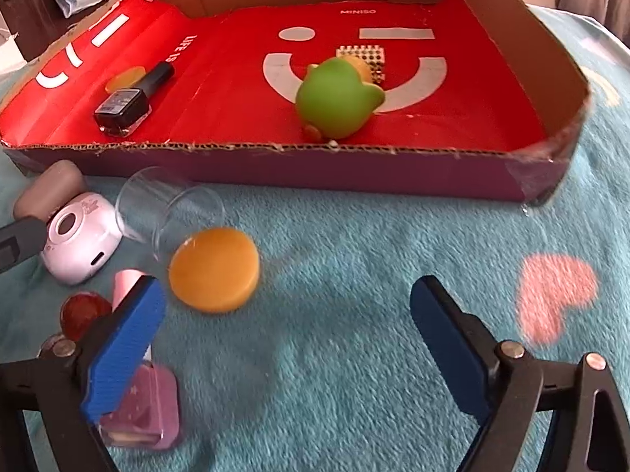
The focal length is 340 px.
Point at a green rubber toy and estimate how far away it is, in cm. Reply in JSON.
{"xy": [337, 106], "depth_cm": 16.3}
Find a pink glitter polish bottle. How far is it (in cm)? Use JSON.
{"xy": [145, 402], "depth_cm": 9.2}
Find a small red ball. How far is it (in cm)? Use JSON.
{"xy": [84, 314], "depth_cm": 11.6}
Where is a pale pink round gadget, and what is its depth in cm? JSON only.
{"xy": [82, 243], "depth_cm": 14.0}
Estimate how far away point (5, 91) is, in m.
0.41
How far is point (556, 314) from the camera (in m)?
0.10
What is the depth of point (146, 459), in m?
0.09
